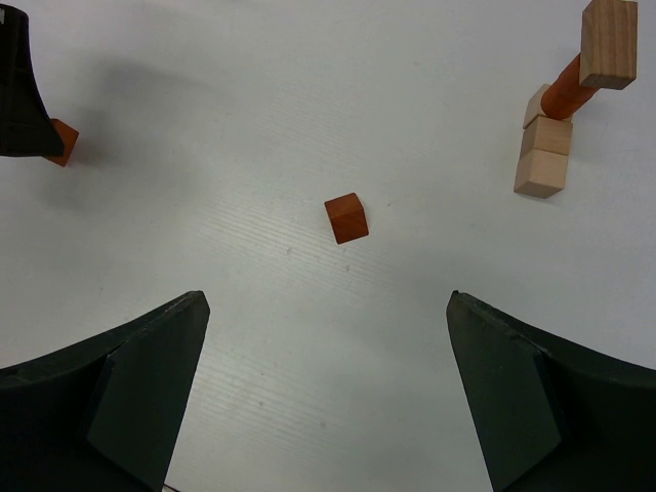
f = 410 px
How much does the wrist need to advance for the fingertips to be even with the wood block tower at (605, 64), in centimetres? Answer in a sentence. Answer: Measured along the approach axis, the fingertips are short of the wood block tower at (605, 64) by 18.4 centimetres.
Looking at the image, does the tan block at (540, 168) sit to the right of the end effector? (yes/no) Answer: yes
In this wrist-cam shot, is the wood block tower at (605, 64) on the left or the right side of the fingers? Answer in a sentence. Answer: The lateral correction needed for the wood block tower at (605, 64) is to the right.
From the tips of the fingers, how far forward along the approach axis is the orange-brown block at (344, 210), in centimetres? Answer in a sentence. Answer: The axial distance from the jaws to the orange-brown block at (344, 210) is 16.4 centimetres.
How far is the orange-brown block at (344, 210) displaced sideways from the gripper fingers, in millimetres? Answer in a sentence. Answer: I need to move sideways to line up with the orange-brown block at (344, 210), and the move is 16 millimetres to the right.
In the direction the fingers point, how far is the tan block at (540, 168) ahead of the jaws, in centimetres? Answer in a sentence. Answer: Ignoring sideways offset, the tan block at (540, 168) is ahead of the fingertips along the gripper's pointing direction by 18.2 centimetres.
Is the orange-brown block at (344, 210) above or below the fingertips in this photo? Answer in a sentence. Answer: In the photo, the orange-brown block at (344, 210) is above the fingertips.
